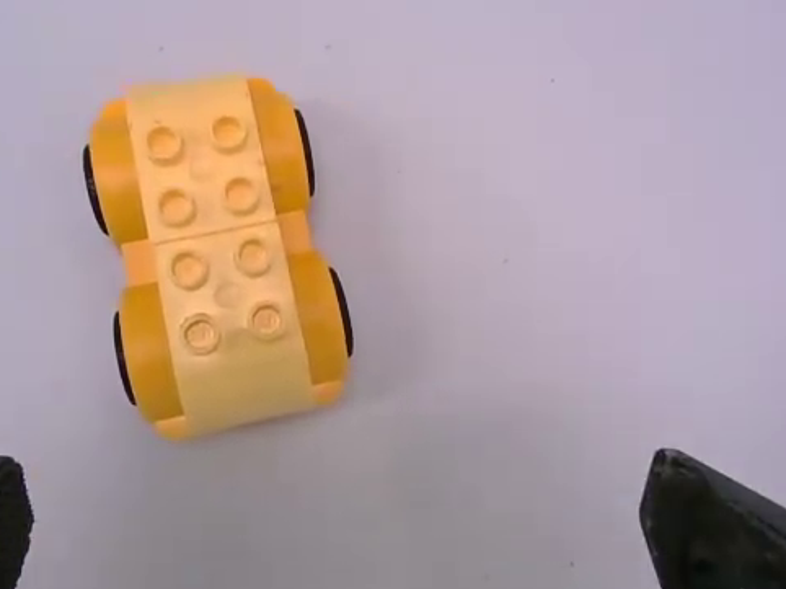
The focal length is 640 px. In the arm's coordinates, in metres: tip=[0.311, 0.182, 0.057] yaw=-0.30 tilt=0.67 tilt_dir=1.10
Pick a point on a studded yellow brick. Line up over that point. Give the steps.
Studded yellow brick: at (232, 322)
Where the gripper would land: (291, 442)
Error right in the picture ~ -0.017 m
Error up in the picture ~ 0.031 m
Picture right, in the arm's axes = (cos(yaw), sin(yaw)) = (cos(-0.30), sin(-0.30)) = (0.955, -0.296)
Picture up, in the arm's axes = (-sin(yaw), cos(yaw)) = (0.296, 0.955)
Move = error right * picture right + error up * picture up = -0.017 * (0.955, -0.296) + 0.031 * (0.296, 0.955) = (-0.007, 0.035) m
Goal = tip + move = (0.311, 0.182) + (-0.007, 0.035) = (0.304, 0.217) m
Length of the move = sqrt((-0.007)**2 + 0.035**2) = 0.036 m
Lined up before moving (within 0.02 m)? 0.036 >= 0.02, so no
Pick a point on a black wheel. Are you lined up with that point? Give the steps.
Black wheel: at (340, 296)
Where the gripper would land: (291, 442)
Error right in the picture ~ 0.011 m
Error up in the picture ~ 0.040 m
Picture right, in the arm's axes = (cos(yaw), sin(yaw)) = (cos(-0.30), sin(-0.30)) = (0.955, -0.296)
Picture up, in the arm's axes = (-sin(yaw), cos(yaw)) = (0.296, 0.955)
Move = error right * picture right + error up * picture up = 0.011 * (0.955, -0.296) + 0.040 * (0.296, 0.955) = (0.022, 0.035) m
Goal = tip + move = (0.311, 0.182) + (0.022, 0.035) = (0.333, 0.217) m
Length of the move = sqrt(0.022**2 + 0.035**2) = 0.041 m
Lined up (within 0.02 m)? 0.041 >= 0.02, so no
